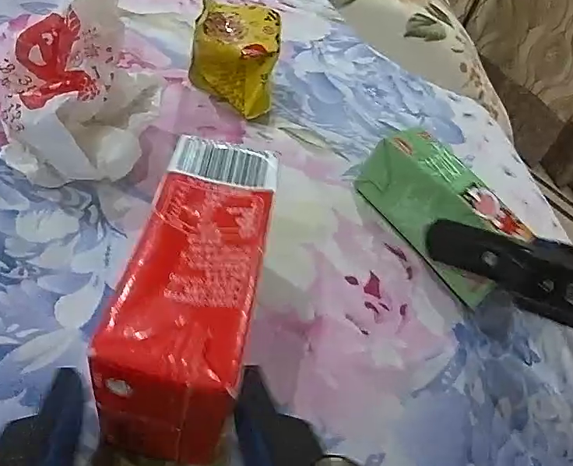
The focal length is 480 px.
- farther of the yellow snack packet near (x=238, y=58) and the red drink carton near (x=185, y=315): yellow snack packet
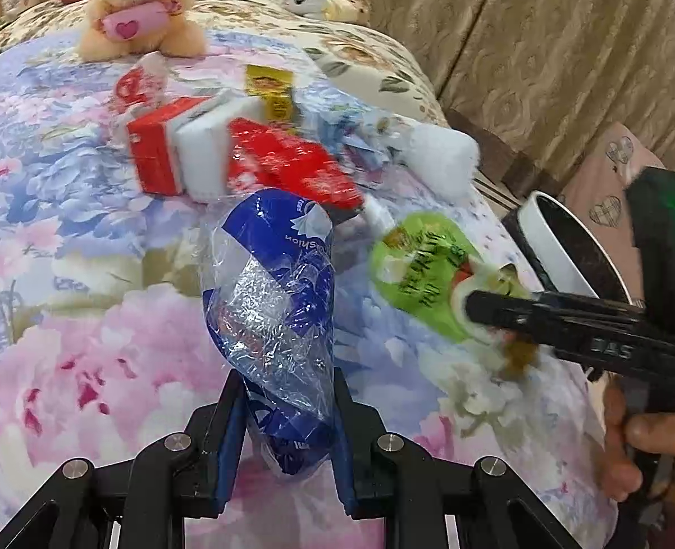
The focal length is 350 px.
- farther of the blue wrapper near (x=276, y=314) and the point at (x=323, y=137): point at (x=323, y=137)
